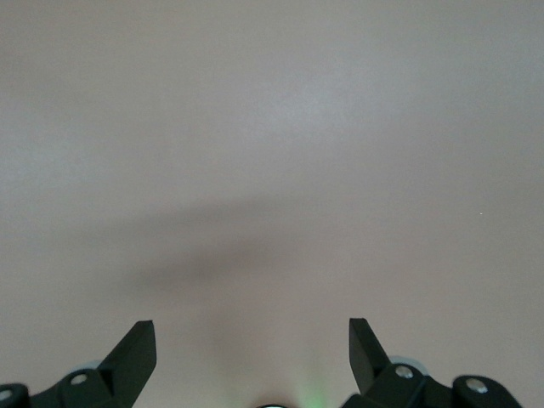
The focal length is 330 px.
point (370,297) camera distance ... 67.0 centimetres
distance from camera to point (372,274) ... 66.2 centimetres
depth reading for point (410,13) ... 58.7 centimetres
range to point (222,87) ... 60.8 centimetres
